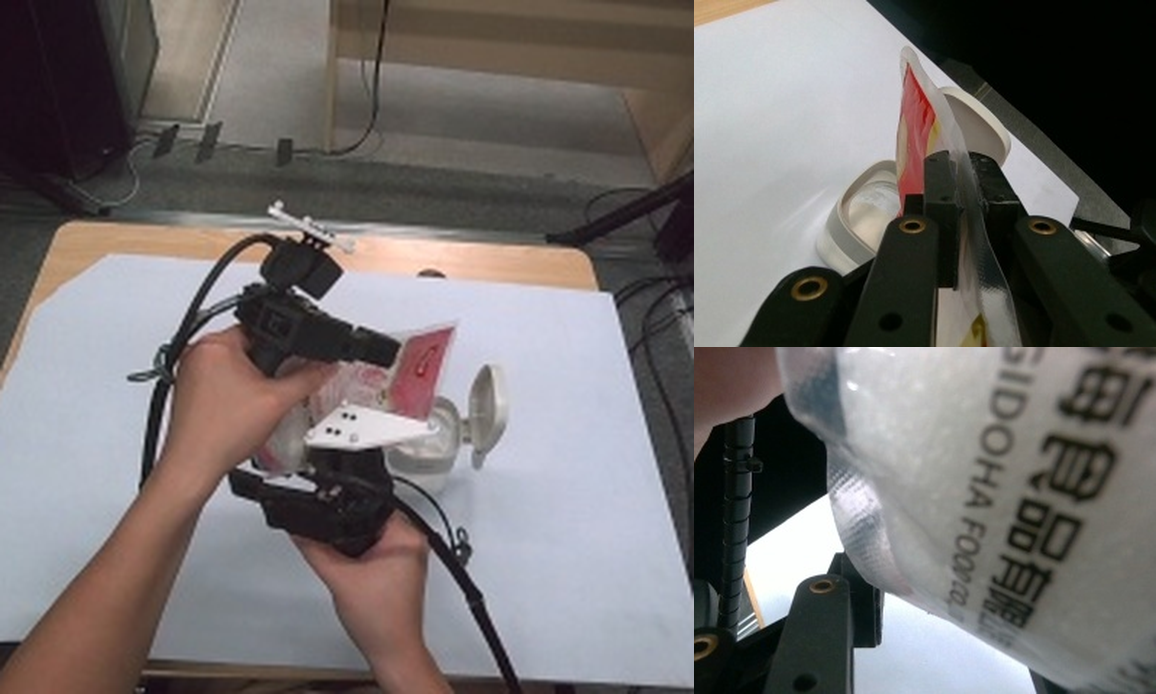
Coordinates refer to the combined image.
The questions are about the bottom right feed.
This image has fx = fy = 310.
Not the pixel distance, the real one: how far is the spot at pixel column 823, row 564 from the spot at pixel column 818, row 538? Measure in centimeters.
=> 4.4 cm.
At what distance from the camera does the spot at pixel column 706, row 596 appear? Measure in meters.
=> 0.244 m.
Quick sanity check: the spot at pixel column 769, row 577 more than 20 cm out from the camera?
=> Yes.
